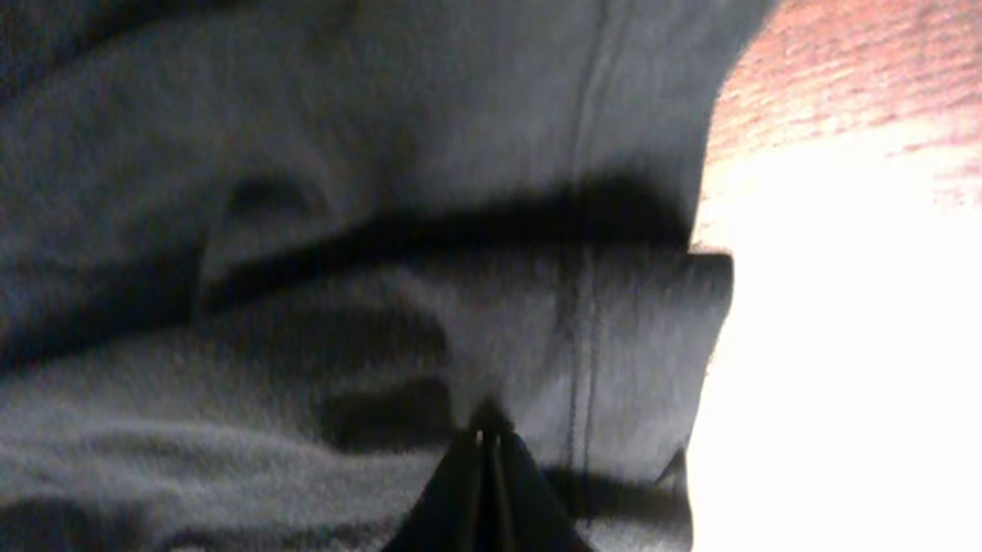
How much further along its pointing direction must the tool tip go to reach the level of the garment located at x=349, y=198? (Unit: meters) Just the number.
0.026
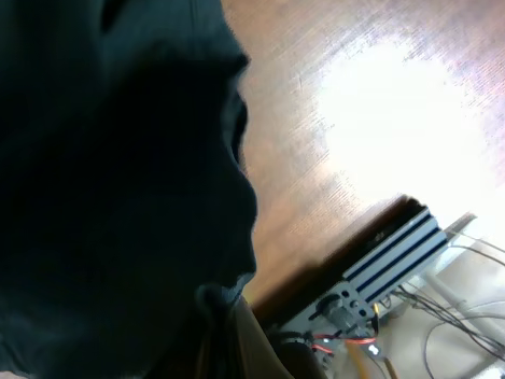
How much further along its pointing direction must the tool tip go to reach the level of the cloth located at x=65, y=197? (Unit: meters) Just the number.
0.167
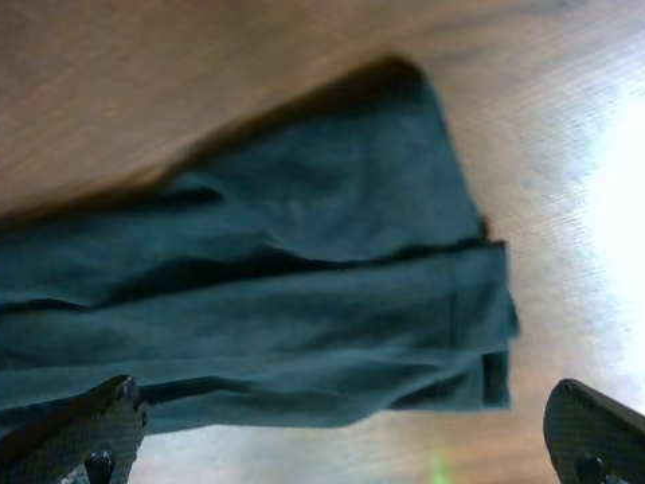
How much further along its pointing direction must the tool tip go to reach the level of the dark grey-green cloth garment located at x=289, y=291? (Unit: meters) Just the number.
0.107
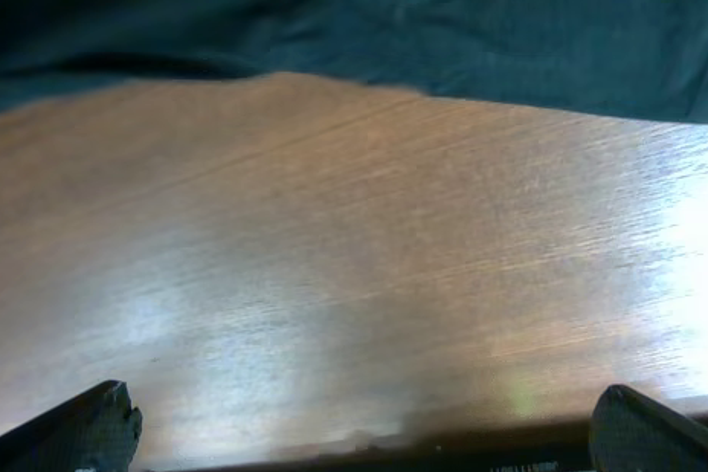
How much further along its pointing direction must the tool tip go to reach the level of the dark garment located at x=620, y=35? (Unit: meters) Just the number.
0.165
